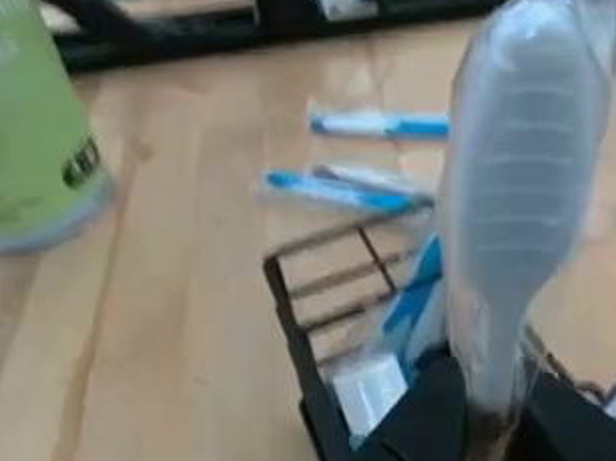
How far back from the lens is the plastic-wrapped toothbrush at (518, 169)?
(a) 13.1 centimetres
(b) 23.2 centimetres
(c) 7.4 centimetres
(d) 41.1 centimetres
c
How far back from the spot at (17, 169) is the spot at (372, 121) along the optical axis?
(a) 17.9 centimetres
(b) 8.5 centimetres
b
The spot at (287, 183) — depth?
(a) 44.6 centimetres
(b) 84.4 centimetres
a
Taking depth into account, what's the distance between the spot at (287, 183) and the plastic-wrapped toothbrush at (518, 169)?
(a) 182.3 centimetres
(b) 37.5 centimetres
(c) 107.6 centimetres
(d) 63.5 centimetres
b
